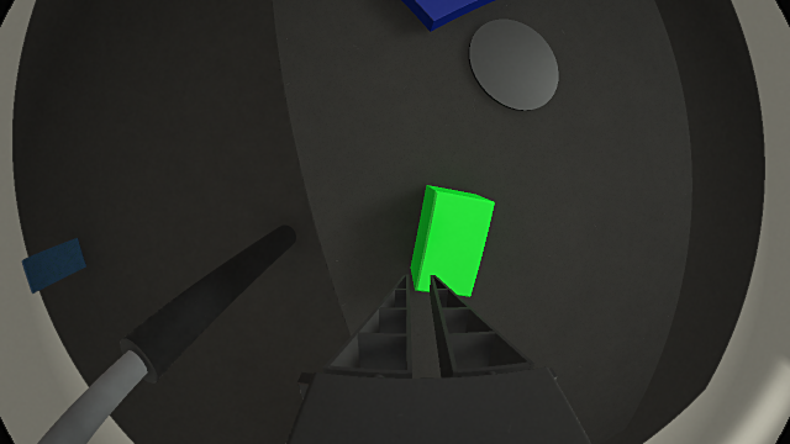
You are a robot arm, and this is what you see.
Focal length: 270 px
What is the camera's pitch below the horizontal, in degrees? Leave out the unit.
77
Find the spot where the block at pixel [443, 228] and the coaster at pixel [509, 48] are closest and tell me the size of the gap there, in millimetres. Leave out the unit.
84
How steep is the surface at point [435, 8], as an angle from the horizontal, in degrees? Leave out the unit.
0
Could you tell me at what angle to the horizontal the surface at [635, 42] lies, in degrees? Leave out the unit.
0
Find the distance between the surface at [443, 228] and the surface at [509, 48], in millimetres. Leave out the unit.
176
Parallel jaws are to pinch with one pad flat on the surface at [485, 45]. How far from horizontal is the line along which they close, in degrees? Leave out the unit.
90
